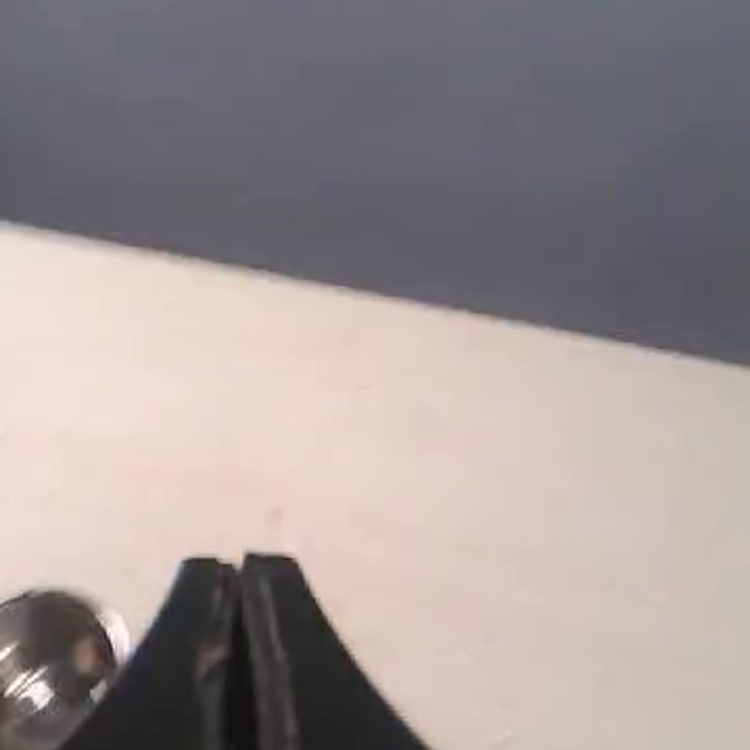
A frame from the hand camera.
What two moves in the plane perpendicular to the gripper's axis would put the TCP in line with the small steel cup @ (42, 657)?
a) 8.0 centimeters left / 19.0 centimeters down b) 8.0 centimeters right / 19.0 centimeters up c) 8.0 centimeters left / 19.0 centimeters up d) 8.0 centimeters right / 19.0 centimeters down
a)
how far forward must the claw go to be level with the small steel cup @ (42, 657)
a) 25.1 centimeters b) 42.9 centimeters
a)
